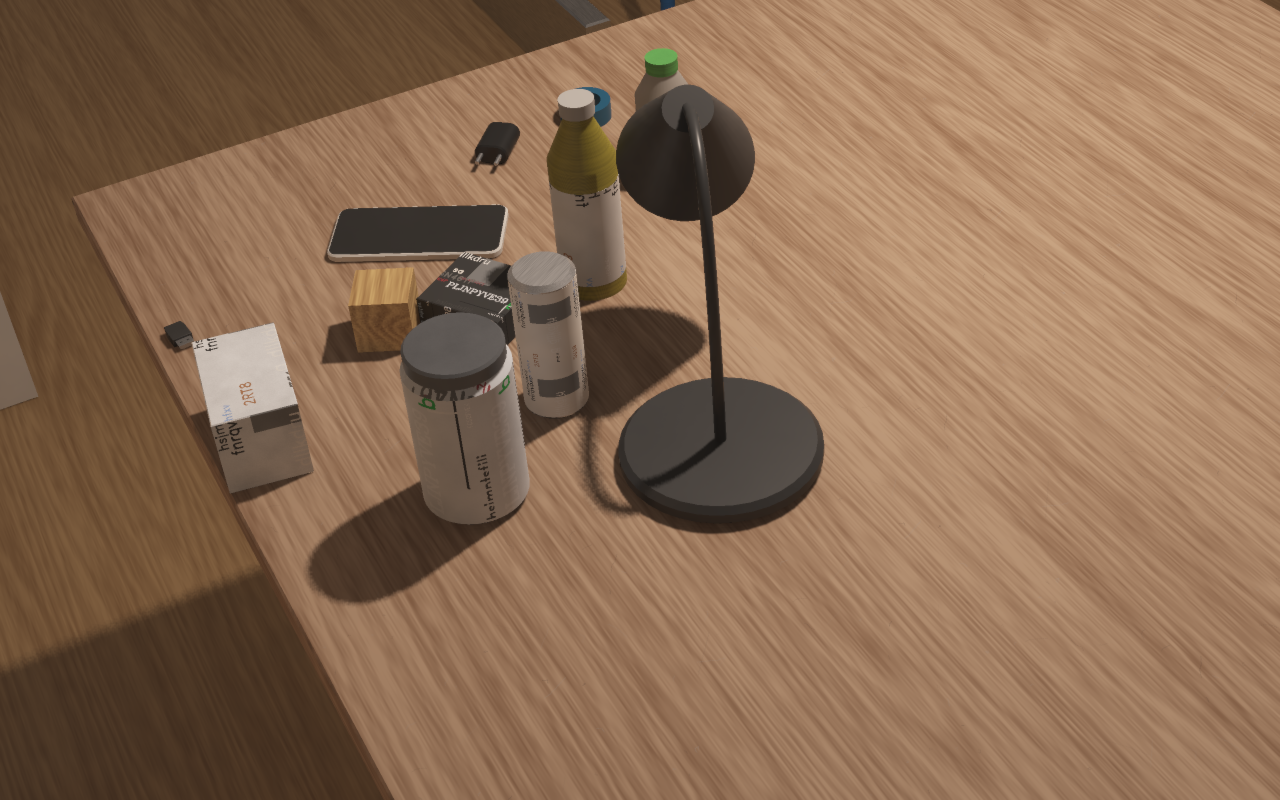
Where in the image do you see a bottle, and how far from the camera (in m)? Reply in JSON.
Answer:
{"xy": [587, 198], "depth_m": 1.518}

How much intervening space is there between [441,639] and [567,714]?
0.118m

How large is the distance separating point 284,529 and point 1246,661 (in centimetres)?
70.6

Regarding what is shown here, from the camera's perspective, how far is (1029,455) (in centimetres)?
140.1

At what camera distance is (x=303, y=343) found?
1567 millimetres

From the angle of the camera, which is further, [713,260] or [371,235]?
[371,235]

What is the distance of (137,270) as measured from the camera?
5.465 feet

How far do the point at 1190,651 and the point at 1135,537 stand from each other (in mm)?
112

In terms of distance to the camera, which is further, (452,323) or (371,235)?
(371,235)

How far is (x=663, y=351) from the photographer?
5.009 ft

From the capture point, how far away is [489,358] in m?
1.296

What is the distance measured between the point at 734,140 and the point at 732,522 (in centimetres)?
30.3

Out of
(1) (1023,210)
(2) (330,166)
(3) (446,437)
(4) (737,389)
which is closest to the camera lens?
(3) (446,437)

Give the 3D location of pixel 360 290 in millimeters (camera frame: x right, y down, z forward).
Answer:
(-236, -93, 1535)

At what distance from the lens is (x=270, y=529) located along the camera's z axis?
54.79 inches

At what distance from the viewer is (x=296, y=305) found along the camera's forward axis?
160.9 cm

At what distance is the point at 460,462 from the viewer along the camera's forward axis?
52.46 inches

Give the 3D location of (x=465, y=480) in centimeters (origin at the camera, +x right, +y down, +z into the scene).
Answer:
(-12.9, 6.0, 134.4)
